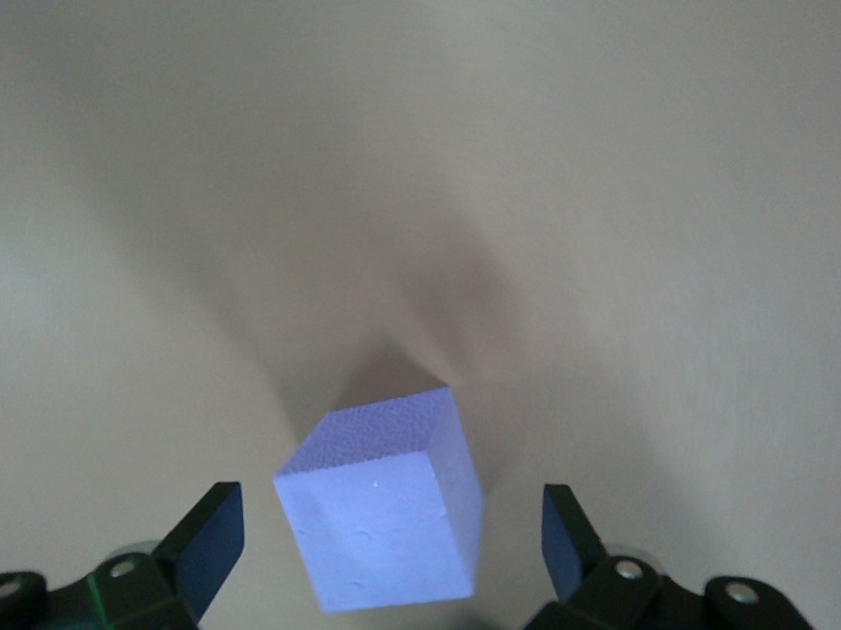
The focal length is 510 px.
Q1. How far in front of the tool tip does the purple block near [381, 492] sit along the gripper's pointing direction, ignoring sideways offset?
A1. 0.4 in

